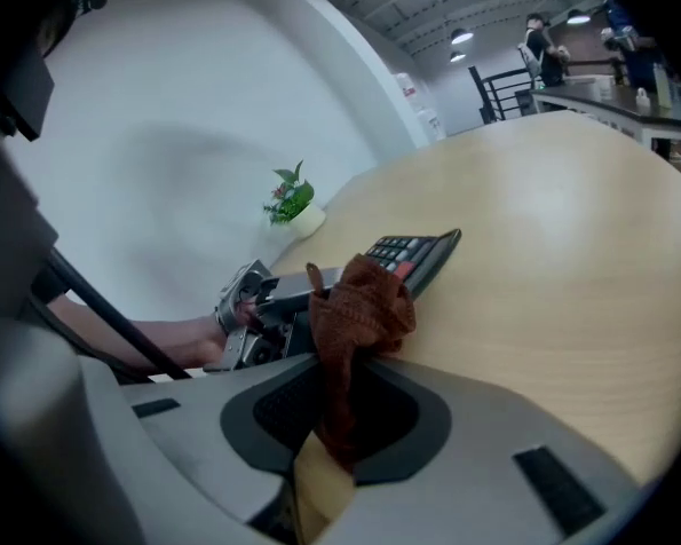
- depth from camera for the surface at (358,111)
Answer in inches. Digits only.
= 36.2
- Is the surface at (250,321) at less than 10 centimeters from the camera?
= No.
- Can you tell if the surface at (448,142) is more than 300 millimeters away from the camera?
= Yes.
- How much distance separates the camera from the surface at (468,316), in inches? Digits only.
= 5.1
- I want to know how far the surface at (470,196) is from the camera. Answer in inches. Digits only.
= 9.0
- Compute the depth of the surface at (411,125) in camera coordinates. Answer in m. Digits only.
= 0.990
